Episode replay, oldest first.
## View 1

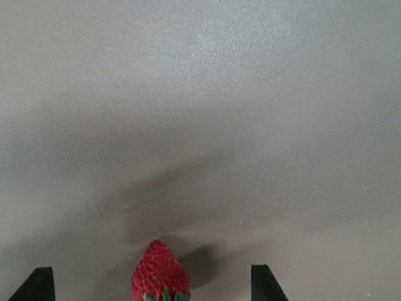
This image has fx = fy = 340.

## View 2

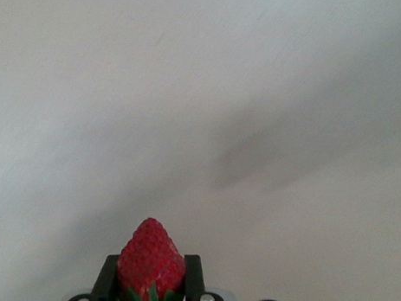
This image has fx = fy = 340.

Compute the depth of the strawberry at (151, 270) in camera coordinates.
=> Roughly 12.9 centimeters from the viewpoint.
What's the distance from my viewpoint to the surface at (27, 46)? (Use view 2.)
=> Maybe 21.3 centimeters.
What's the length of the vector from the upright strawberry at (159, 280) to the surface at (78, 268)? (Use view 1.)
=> About 5.1 centimeters, straight-line.
